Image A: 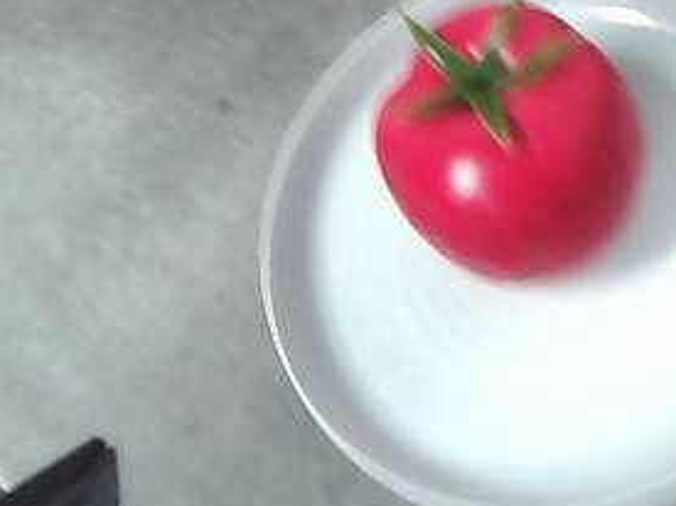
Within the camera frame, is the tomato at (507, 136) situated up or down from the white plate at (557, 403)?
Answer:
up
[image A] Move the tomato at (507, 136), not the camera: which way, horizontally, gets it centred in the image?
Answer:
left
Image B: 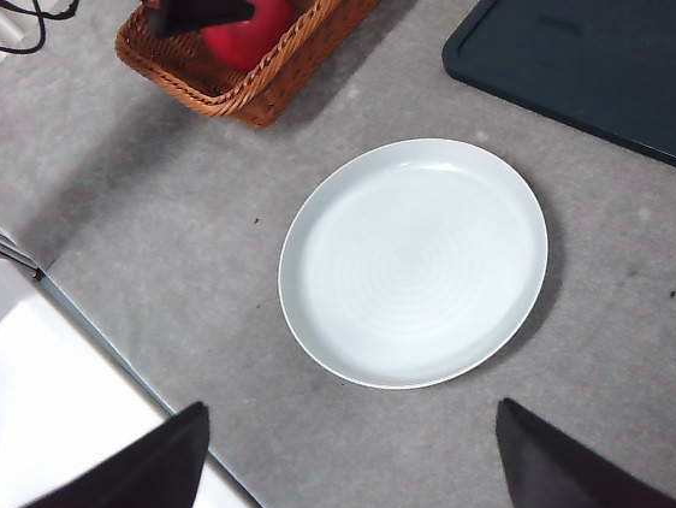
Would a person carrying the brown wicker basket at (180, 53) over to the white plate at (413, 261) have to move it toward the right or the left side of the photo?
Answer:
right
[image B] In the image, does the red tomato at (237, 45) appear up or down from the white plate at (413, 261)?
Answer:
up
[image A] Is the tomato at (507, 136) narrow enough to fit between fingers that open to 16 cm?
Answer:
Yes.
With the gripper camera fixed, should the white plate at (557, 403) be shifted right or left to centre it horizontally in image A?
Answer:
left
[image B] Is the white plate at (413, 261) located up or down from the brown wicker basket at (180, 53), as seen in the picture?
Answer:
down
